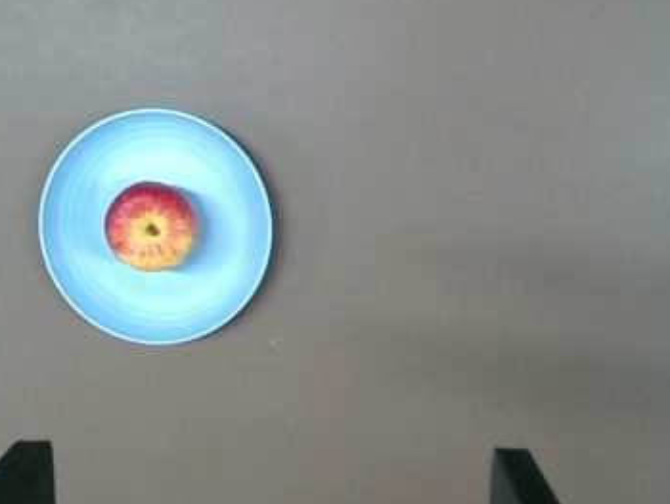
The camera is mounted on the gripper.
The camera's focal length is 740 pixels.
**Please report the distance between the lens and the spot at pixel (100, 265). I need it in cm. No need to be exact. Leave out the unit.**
64

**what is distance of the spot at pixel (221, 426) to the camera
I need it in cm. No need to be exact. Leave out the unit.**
67

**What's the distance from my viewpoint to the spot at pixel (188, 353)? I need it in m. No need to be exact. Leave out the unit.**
0.66

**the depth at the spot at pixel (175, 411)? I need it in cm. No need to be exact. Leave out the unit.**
67

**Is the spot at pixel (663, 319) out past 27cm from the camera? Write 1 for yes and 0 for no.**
1

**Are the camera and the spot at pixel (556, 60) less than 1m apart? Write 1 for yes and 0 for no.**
1

